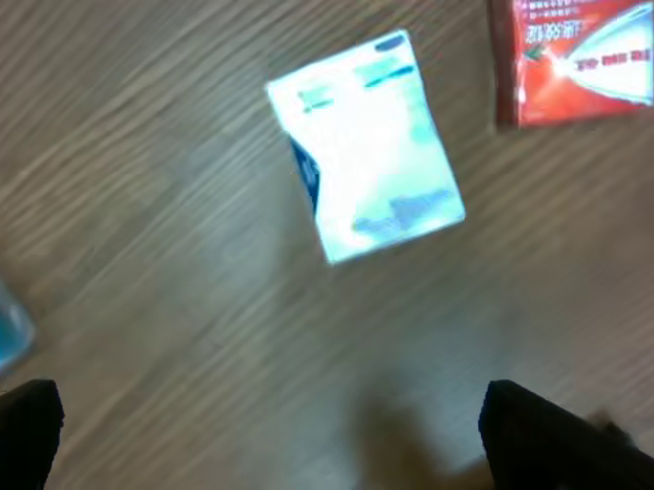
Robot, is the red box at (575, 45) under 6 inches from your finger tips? No
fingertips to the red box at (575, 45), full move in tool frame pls 6.8 inches to the right, 2.8 inches up, 7.7 inches forward
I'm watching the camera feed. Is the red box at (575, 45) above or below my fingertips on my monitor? Above
